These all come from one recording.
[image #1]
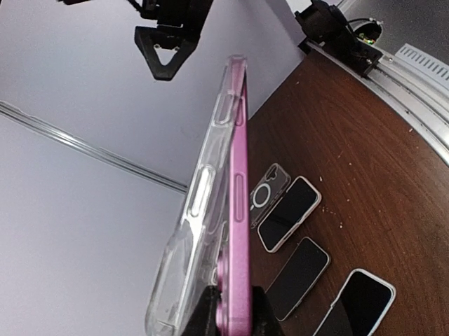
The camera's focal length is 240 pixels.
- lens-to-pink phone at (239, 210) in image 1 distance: 8 cm
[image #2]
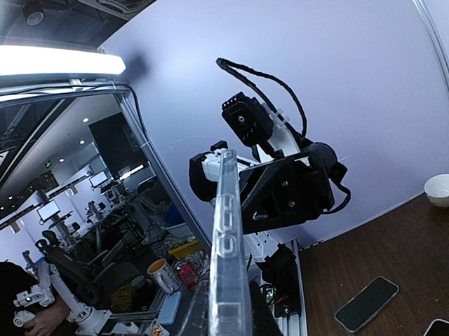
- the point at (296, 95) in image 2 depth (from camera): 64 cm
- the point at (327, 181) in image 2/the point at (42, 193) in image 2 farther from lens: the point at (42, 193) in image 2
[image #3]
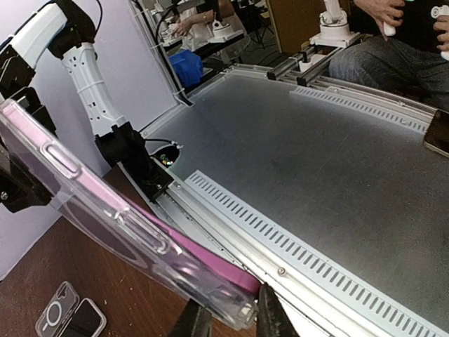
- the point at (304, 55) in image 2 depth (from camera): 60 cm
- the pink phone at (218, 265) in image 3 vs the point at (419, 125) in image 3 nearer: the pink phone at (218, 265) in image 3
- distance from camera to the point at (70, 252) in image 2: 257 cm
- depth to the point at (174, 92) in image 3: 72 cm
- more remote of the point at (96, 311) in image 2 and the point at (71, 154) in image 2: the point at (71, 154) in image 2
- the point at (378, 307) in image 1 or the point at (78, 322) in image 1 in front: the point at (378, 307) in image 1
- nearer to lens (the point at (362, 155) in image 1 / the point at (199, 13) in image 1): the point at (199, 13) in image 1
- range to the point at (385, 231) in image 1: 28 cm
